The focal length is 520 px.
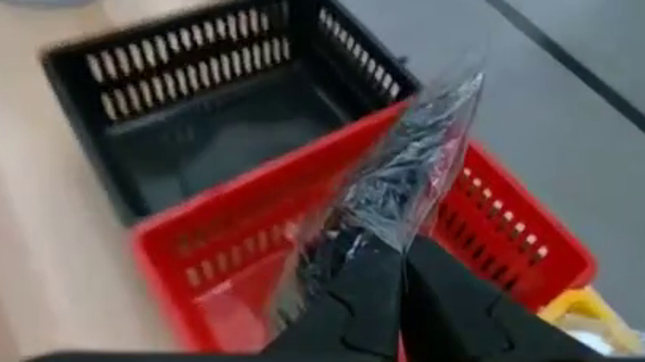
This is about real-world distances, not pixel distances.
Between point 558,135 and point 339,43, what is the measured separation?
4.727 ft

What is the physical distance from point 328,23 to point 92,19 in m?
0.16

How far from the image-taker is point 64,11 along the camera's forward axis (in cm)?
34.5

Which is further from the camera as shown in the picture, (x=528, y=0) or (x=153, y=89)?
(x=528, y=0)

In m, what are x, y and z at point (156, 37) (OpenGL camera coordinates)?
(-0.086, 0.075, -0.270)

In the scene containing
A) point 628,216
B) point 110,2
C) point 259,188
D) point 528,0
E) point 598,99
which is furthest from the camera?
point 528,0

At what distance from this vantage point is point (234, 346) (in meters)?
0.23

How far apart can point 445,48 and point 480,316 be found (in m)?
1.79

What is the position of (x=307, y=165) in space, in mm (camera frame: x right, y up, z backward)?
(-6, 7, -228)

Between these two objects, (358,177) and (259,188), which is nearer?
(358,177)

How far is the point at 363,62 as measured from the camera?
0.951 feet

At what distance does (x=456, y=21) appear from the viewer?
184.5 centimetres

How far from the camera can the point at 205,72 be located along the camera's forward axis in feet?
0.98

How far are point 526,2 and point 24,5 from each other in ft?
6.60

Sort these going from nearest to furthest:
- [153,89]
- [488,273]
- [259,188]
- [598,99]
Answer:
[259,188]
[488,273]
[153,89]
[598,99]

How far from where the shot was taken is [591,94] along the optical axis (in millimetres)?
1690

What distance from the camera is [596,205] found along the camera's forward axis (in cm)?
140.2

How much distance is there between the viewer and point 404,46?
171.6cm

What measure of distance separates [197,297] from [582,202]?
4.599 ft

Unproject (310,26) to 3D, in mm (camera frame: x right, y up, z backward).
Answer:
(-7, 95, -314)

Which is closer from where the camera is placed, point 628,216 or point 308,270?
point 308,270

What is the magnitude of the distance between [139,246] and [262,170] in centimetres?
5.6

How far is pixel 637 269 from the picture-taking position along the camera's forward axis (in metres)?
1.29
